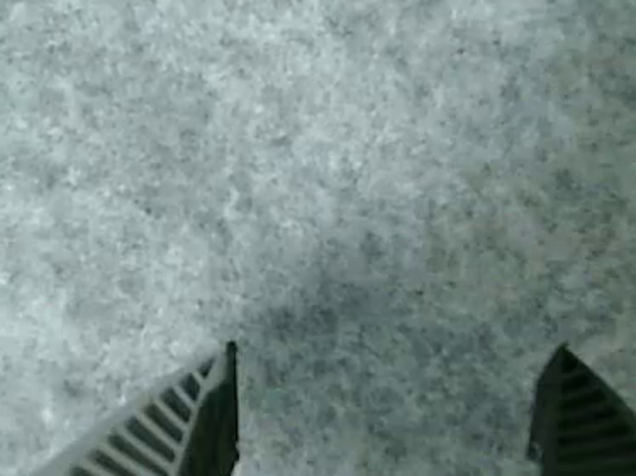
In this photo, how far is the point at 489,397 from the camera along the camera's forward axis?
0.490 feet

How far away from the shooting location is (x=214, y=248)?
0.141 m

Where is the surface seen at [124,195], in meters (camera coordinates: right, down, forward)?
(-0.035, -0.008, 0.138)

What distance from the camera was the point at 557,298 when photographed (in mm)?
144

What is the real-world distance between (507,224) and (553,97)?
0.024m

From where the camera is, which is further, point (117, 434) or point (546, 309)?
point (546, 309)

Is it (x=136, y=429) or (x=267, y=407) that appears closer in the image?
(x=136, y=429)

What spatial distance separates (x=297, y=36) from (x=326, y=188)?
0.027 m

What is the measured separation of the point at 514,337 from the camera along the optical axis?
0.146m

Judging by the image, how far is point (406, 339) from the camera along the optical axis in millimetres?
146

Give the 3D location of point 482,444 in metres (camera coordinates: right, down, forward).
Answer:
(0.032, 0.040, 0.152)

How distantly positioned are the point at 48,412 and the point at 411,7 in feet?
0.335

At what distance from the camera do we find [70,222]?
0.140 metres

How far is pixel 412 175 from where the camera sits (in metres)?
0.138

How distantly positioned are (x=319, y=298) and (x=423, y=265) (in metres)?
0.020

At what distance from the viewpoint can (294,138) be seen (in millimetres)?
136

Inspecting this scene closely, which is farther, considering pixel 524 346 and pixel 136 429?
pixel 524 346

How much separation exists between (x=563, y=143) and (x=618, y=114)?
0.010 m

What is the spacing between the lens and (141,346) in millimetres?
146

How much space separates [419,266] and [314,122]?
33 millimetres

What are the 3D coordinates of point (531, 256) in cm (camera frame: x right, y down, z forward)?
(3.9, 0.3, 14.2)
